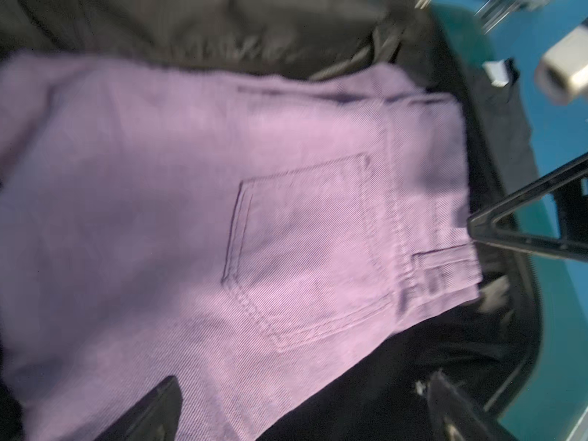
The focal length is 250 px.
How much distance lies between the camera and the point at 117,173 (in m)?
0.14

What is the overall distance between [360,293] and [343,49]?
0.20 metres

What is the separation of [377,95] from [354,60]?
0.04 m

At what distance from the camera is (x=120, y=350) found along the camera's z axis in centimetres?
13.1

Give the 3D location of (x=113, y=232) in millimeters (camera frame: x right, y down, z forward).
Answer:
(-94, 6, 134)

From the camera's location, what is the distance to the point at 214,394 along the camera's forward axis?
14.5 cm

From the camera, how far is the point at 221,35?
0.562 ft

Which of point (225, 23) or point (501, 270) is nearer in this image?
point (225, 23)

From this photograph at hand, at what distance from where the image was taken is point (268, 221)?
18.1cm

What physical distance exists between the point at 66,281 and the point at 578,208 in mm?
273

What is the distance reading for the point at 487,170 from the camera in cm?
22.0

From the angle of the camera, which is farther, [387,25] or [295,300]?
[387,25]

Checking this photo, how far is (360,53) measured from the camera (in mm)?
232

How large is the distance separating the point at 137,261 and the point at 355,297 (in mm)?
152

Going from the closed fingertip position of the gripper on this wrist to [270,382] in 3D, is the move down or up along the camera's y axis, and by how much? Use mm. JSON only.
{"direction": "down", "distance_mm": 46}

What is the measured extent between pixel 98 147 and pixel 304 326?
0.524ft

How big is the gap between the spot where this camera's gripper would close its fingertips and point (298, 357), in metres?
0.09

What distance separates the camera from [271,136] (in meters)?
0.18

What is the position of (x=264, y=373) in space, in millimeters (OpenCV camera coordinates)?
(-19, 96, 162)

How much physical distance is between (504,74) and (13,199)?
624mm

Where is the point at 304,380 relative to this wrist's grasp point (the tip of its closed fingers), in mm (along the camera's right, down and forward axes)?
(4, 51, 79)

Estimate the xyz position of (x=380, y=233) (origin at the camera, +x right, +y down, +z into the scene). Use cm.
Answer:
(7.5, 1.1, 20.8)

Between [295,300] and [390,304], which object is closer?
[295,300]

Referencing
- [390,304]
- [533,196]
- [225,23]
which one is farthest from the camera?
[390,304]

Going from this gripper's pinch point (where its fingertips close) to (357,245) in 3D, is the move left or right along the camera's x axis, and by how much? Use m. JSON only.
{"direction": "right", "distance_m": 0.049}

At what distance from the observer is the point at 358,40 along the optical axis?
218mm

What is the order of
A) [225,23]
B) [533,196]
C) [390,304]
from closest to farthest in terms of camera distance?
[533,196]
[225,23]
[390,304]
